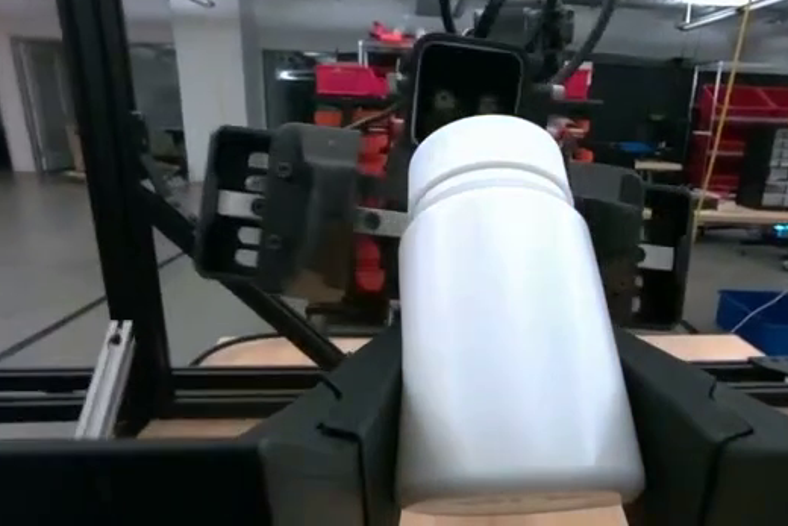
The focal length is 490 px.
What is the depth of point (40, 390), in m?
0.495
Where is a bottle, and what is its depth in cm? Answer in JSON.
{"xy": [519, 444], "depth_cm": 7.5}
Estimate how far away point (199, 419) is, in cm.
48.2
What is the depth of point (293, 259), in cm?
17.2
